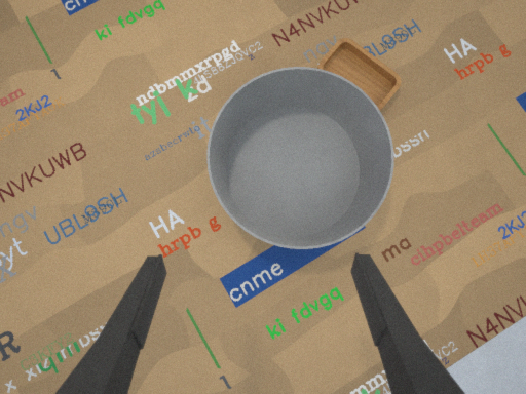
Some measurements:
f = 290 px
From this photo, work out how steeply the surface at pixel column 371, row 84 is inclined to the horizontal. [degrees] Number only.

0

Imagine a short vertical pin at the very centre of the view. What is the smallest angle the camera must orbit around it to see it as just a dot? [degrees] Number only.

7

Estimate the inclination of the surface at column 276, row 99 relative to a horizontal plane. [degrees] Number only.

80

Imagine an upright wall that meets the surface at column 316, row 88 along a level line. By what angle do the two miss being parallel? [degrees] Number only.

6

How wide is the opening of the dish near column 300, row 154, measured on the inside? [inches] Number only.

5.1

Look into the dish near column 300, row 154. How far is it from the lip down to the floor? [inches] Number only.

2.0

